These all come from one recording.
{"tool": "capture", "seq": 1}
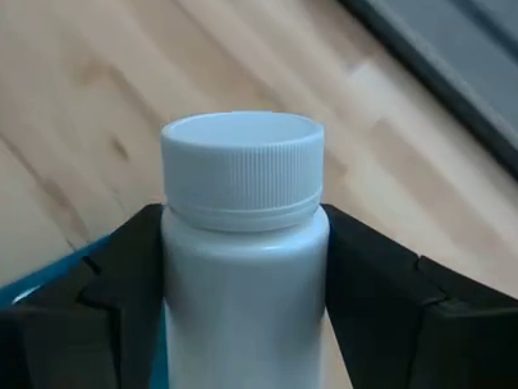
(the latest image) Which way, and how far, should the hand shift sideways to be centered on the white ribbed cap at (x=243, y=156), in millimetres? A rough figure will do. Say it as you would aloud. left: four millimetres
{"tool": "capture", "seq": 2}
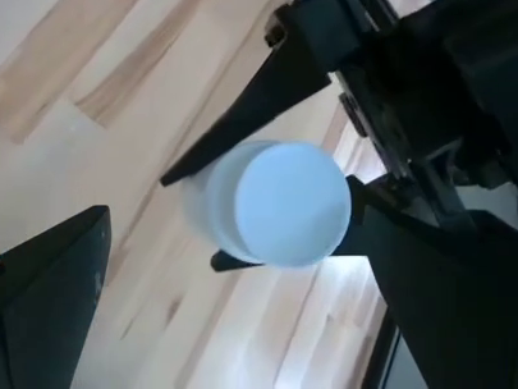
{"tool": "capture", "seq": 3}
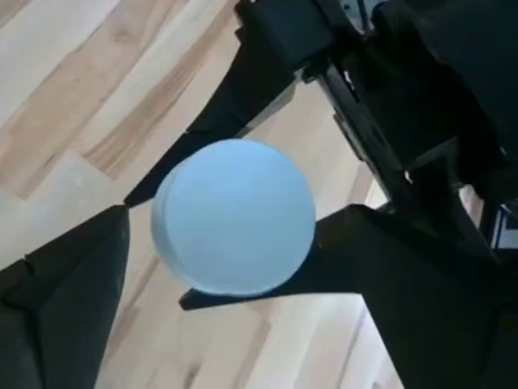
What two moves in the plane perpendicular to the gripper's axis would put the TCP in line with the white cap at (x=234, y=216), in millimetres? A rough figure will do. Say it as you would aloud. left: five millimetres, up: nine millimetres
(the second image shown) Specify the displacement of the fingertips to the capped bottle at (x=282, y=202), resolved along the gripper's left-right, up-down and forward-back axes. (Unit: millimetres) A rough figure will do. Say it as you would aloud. right: ten millimetres, up: three millimetres, forward: eight millimetres
